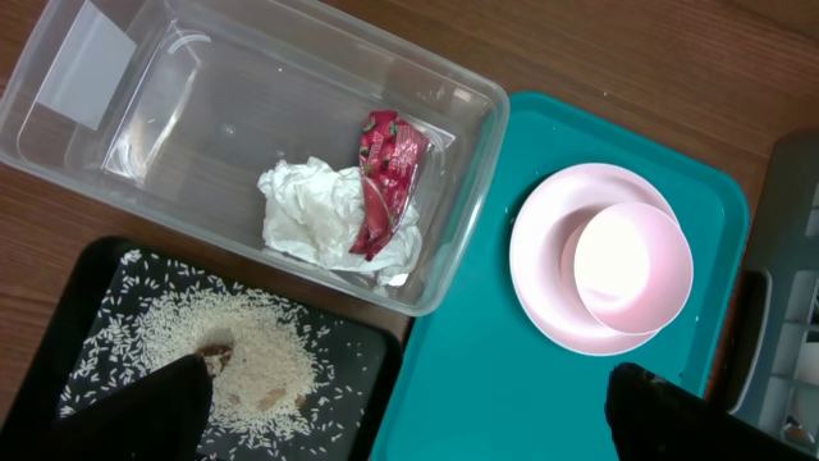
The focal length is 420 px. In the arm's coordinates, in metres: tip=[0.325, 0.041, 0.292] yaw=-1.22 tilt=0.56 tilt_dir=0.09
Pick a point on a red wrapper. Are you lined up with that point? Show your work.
Red wrapper: at (393, 142)
Spot straight below the gripper: (361, 300)
Gap right in the image: about 0.026 m
Gap up in the image: about 0.132 m
Image right, in the arm's axes = (cos(yaw), sin(yaw)) = (cos(-1.22), sin(-1.22)) = (0.344, -0.939)
Image up, in the arm's axes = (-sin(yaw), cos(yaw)) = (0.939, 0.344)
Move = gap right * image right + gap up * image up = 0.026 * (0.344, -0.939) + 0.132 * (0.939, 0.344) = (0.133, 0.021) m
Target = tip + move = (0.325, 0.041) + (0.133, 0.021) = (0.458, 0.062) m
Distance to move = sqrt(0.133^2 + 0.021^2) = 0.135 m
Lined up (within 0.02 m)? 0.135 >= 0.02, so no
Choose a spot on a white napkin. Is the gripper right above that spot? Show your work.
White napkin: at (314, 194)
Spot straight below the gripper: (361, 300)
Gap right in the image: about -0.039 m
Gap up in the image: about 0.085 m
Image right, in the arm's axes = (cos(yaw), sin(yaw)) = (cos(-1.22), sin(-1.22)) = (0.344, -0.939)
Image up, in the arm's axes = (-sin(yaw), cos(yaw)) = (0.939, 0.344)
Move = gap right * image right + gap up * image up = -0.039 * (0.344, -0.939) + 0.085 * (0.939, 0.344) = (0.066, 0.066) m
Target = tip + move = (0.325, 0.041) + (0.066, 0.066) = (0.391, 0.107) m
Distance to move = sqrt(0.066^2 + 0.066^2) = 0.093 m
Lined up (within 0.02 m)? 0.093 >= 0.02, so no
